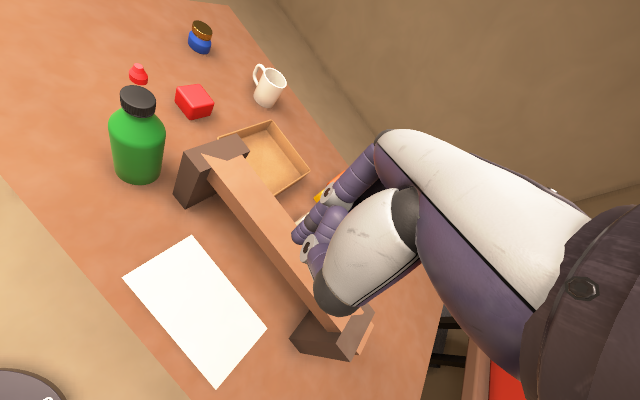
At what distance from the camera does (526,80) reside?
1.712 metres

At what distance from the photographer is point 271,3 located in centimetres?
242.1

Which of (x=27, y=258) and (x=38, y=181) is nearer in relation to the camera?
(x=38, y=181)

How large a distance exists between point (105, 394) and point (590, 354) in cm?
126.1

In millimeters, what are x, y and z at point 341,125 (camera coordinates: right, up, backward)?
(212, 734, -2280)

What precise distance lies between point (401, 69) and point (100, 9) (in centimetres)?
216.9

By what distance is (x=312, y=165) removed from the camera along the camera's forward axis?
730 millimetres

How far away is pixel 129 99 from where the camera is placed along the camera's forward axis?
0.294m

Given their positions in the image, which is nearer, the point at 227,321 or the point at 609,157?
the point at 227,321

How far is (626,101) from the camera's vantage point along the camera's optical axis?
1504 millimetres

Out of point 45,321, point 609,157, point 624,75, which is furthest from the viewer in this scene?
point 609,157

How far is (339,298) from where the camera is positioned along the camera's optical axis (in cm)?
9.8

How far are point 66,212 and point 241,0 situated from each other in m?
2.590

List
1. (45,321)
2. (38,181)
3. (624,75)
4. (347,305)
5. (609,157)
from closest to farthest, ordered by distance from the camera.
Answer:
(347,305), (38,181), (45,321), (624,75), (609,157)

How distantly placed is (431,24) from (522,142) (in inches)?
47.63

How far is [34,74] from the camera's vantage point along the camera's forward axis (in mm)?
412

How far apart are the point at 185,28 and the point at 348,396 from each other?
102.6 centimetres

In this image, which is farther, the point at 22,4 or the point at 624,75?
the point at 624,75

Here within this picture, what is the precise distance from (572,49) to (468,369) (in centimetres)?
207.8

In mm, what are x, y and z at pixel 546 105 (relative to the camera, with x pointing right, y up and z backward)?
(1679, 700, -1716)

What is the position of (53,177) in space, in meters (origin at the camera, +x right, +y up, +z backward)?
(-0.430, 0.036, -0.373)

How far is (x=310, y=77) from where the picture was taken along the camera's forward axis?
2.297 metres

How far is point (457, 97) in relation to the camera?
1.993 meters
